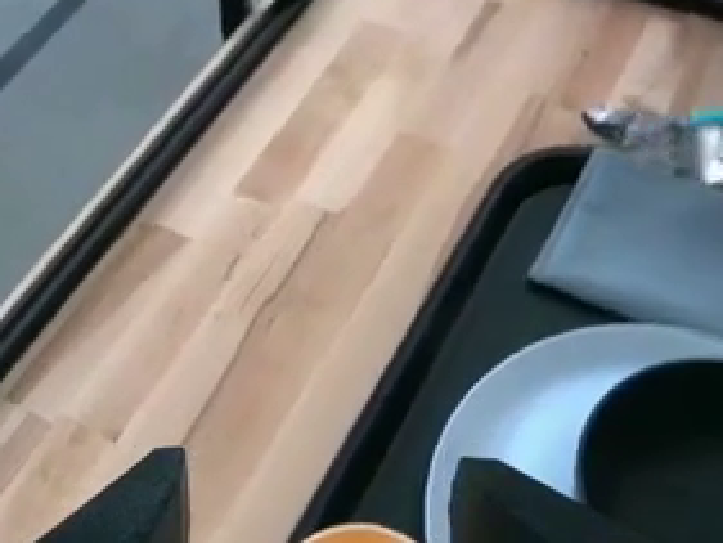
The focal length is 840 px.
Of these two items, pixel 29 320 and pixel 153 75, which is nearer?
pixel 29 320

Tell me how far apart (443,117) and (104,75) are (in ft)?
5.011

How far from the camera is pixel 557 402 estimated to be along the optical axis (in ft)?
1.738

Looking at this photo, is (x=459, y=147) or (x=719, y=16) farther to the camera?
(x=719, y=16)

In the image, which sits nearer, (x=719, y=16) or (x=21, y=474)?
(x=21, y=474)

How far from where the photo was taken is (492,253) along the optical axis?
60.3 centimetres

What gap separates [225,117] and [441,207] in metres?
0.195

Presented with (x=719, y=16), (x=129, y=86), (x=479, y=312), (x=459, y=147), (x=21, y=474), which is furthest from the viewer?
(x=129, y=86)

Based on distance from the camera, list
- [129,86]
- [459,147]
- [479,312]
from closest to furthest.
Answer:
[479,312] → [459,147] → [129,86]

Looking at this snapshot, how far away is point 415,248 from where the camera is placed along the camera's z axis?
1.992 ft

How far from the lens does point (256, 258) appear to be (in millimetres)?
600

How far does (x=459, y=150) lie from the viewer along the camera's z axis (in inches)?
26.20

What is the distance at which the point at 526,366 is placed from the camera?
53.2cm

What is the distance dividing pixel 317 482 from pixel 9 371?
225mm

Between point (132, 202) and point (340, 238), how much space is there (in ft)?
0.524

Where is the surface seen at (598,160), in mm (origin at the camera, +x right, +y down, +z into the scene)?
(166, -78, 634)

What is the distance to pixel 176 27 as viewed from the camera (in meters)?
2.105

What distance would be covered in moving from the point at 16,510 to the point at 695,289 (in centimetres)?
45.9

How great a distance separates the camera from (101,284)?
0.583 meters

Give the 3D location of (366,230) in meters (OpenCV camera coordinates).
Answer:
(0.001, -0.029, 0.617)

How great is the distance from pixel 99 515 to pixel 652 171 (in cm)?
60.2

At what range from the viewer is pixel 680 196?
0.621 metres

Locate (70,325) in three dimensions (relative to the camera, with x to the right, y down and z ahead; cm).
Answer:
(-20.4, 3.7, 56.1)
